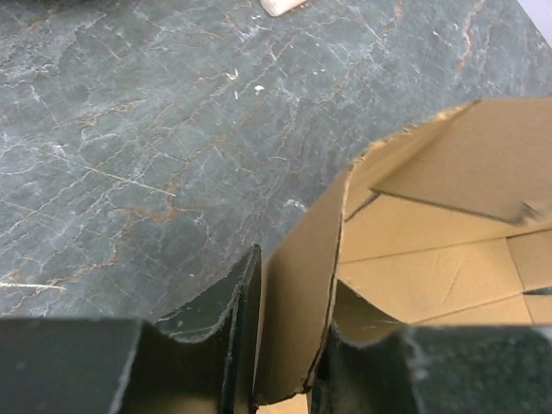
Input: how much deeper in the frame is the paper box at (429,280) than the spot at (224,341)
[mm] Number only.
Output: 242
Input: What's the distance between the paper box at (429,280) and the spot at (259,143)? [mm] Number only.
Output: 187
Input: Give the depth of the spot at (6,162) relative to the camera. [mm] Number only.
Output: 227
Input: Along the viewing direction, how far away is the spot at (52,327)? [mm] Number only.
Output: 34
